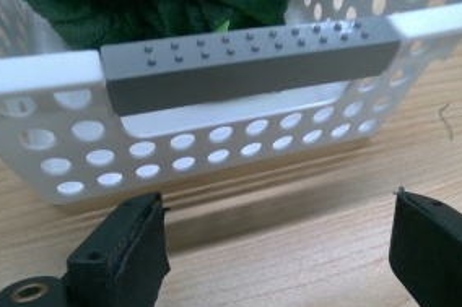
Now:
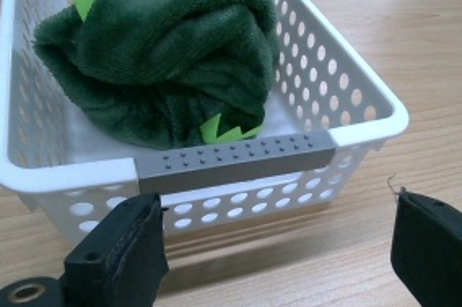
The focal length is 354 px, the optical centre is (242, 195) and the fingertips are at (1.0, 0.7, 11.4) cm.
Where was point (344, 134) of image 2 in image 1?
[410, 21]
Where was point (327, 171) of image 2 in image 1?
[374, 90]
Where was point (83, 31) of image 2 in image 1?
out of view
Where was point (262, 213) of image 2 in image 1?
[285, 152]
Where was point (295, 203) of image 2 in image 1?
[327, 139]
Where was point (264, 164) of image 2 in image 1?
[296, 64]
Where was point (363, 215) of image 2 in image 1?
[411, 154]
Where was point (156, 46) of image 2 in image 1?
out of view
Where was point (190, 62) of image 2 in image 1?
out of view
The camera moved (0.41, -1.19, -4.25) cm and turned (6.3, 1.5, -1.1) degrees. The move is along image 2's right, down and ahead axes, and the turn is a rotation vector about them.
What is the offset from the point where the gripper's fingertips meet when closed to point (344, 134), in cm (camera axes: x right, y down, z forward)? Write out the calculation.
In image 1: (410, 21)
Lens distortion: small
Corrected for the turn = (410, 21) rotated by (-6.3, -1.5, 1.1) degrees = (394, 72)
Parallax in y = 72 - 134 = -62 px
Pixels from centre = 72 - 195 = -123 px
Depth = (focal length · move down - pixels from centre · move ahead) / parallax = (354 · (-1.19) - (-123) · (-4.25)) / (-62) = (-421.26 - 522.75) / (-62) = -944.01 / (-62) = 15.2 cm
Right of the camera = (x - centre x) · depth / focal length = (344 - 242) · 15.2 / 354 = 4.4 cm
Down from the camera = (y - centre y) · depth / focal length = (134 - 195) · 15.2 / 354 = -2.6 cm
Offset = (right, down, depth) - fingertips = (4.4, -2.6, 15.2) - (1.0, 0.7, 11.4) = (3.4, -3.3, 3.8) cm
Would closing now pinch that exact spot? no
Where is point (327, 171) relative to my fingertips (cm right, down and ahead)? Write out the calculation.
In image 1: (374, 90)
Lens distortion: small
Corrected for the turn = (374, 90) rotated by (-6.3, -1.5, 1.1) degrees = (362, 134)
Parallax in y = 134 - 171 = -37 px
Pixels from centre = 134 - 195 = -61 px
Depth = (focal length · move down - pixels from centre · move ahead) / parallax = (354 · (-1.19) - (-61) · (-4.25)) / (-37) = (-421.26 - 259.25) / (-37) = -680.51 / (-37) = 18.4 cm
Right of the camera = (x - centre x) · depth / focal length = (327 - 242) · 18.4 / 354 = 4.4 cm
Down from the camera = (y - centre y) · depth / focal length = (171 - 195) · 18.4 / 354 = -1.2 cm
Offset = (right, down, depth) - fingertips = (4.4, -1.2, 18.4) - (1.0, 0.7, 11.4) = (3.4, -1.9, 7.0) cm
Would closing now pinch that exact spot? no
